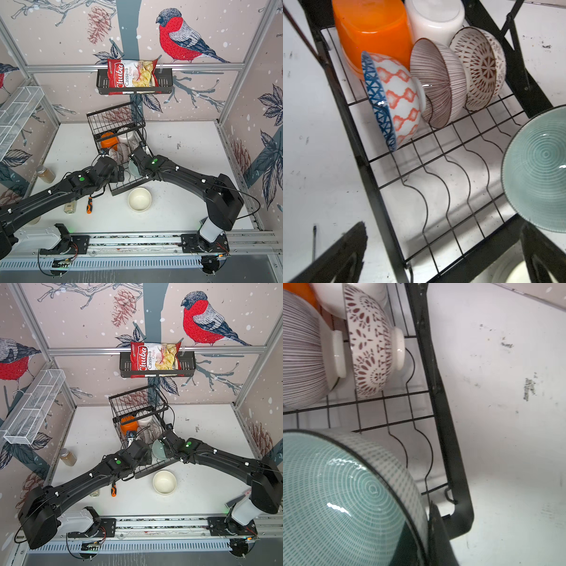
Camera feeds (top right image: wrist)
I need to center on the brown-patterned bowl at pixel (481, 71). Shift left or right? right
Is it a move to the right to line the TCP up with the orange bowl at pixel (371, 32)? no
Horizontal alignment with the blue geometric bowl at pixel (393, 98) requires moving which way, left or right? left
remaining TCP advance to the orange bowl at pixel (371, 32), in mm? 168
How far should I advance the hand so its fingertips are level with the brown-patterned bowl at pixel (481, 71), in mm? 233
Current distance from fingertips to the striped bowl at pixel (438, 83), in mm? 210
